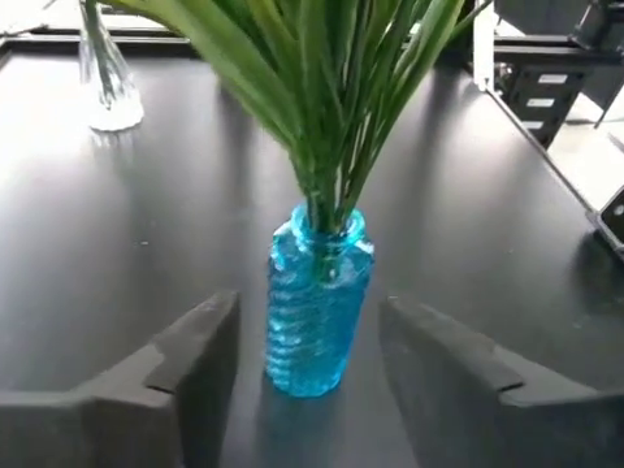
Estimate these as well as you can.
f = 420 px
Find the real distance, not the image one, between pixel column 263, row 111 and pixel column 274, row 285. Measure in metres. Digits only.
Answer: 0.100
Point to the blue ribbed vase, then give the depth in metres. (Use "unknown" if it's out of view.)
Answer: column 320, row 312, 0.212 metres
